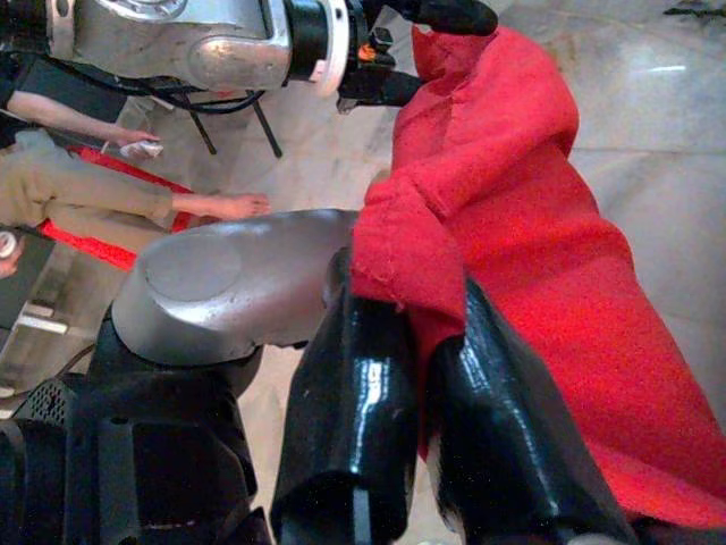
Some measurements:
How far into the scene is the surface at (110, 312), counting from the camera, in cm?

28.4

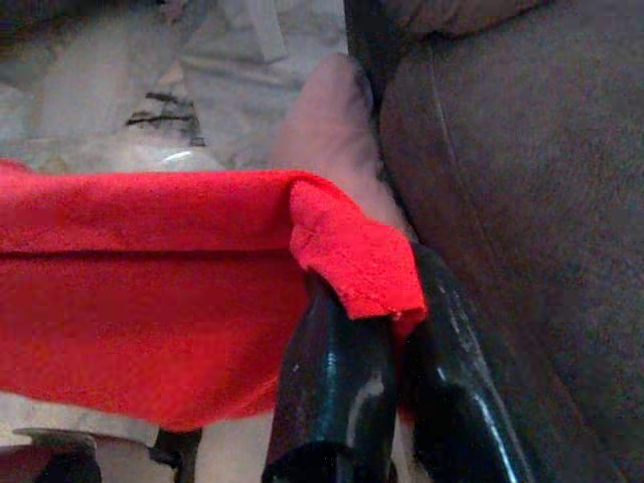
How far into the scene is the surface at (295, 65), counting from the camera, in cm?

88.2

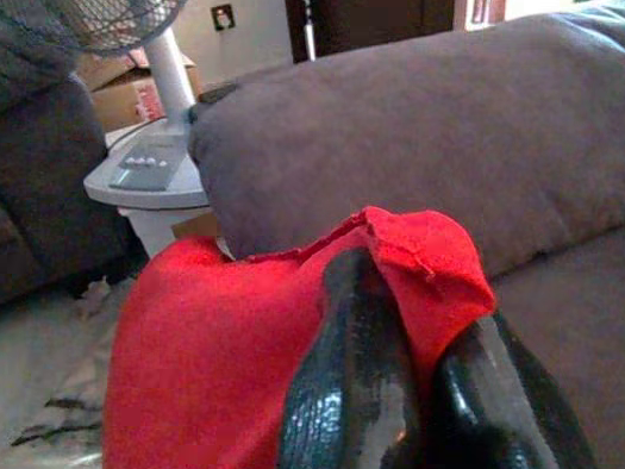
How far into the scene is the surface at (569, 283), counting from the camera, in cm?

36.9

